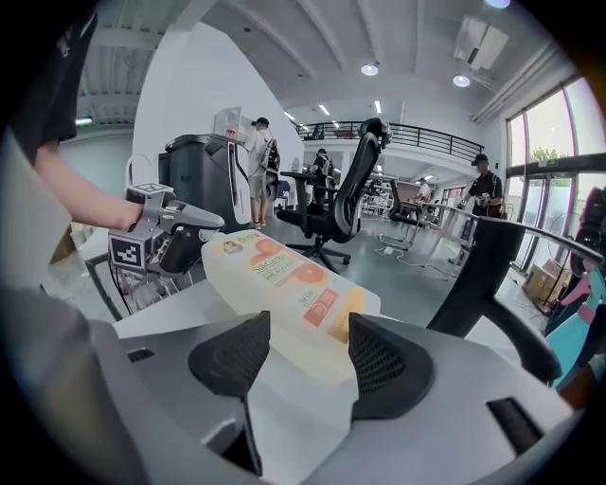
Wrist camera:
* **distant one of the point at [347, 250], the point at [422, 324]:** the point at [347, 250]
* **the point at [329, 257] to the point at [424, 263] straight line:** 1.31 metres
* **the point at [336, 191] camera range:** 1.31 metres
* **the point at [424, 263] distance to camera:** 1.54 metres
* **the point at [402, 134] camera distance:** 3.88 metres
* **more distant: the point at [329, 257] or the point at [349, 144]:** the point at [349, 144]
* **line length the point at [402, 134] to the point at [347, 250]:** 5.61 metres
